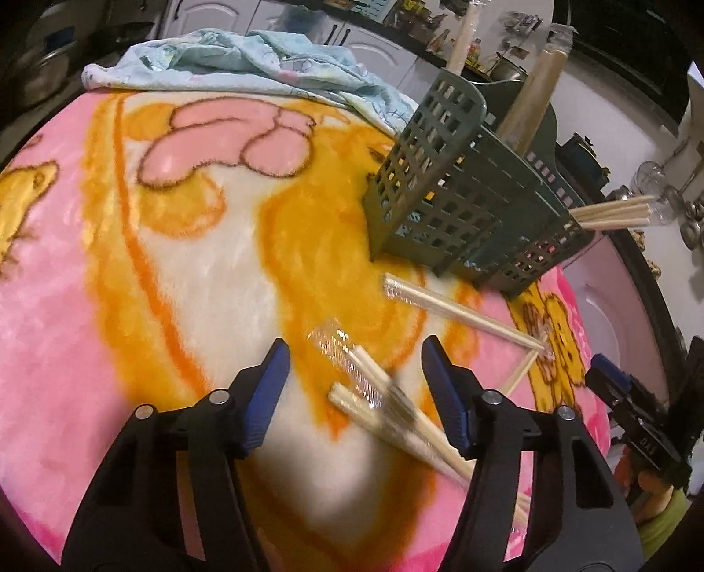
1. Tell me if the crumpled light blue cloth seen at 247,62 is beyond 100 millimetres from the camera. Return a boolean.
true
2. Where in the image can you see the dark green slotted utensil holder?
467,211
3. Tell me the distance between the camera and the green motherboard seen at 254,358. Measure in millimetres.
not visible
